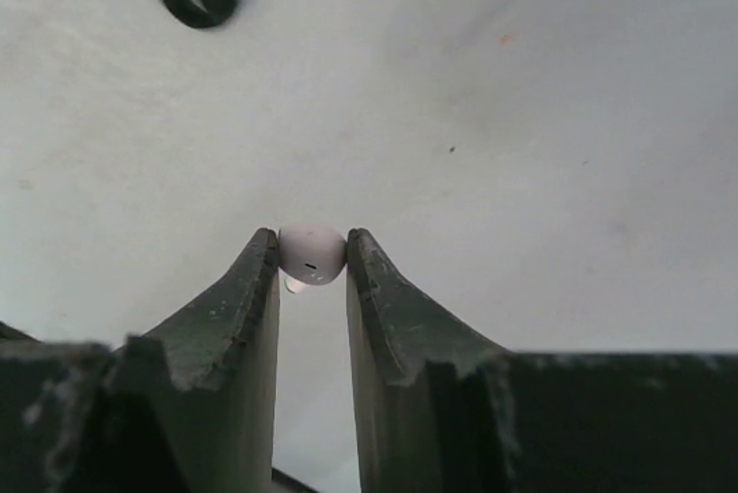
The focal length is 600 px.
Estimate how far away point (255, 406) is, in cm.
7.2
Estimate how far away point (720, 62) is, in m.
0.20
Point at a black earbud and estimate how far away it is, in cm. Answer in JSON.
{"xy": [206, 15], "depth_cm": 19.0}
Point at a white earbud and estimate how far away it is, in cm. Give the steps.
Pixel: (312, 246)
Edge pixels: (312, 225), (312, 285)
Size in pixels = 285 - 225 = 60 px
Real size: about 1.5 cm
Distance from the camera = focal length * real size / size in pixels = 600 * 1.5 / 60 = 15.0 cm
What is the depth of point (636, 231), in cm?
23.7
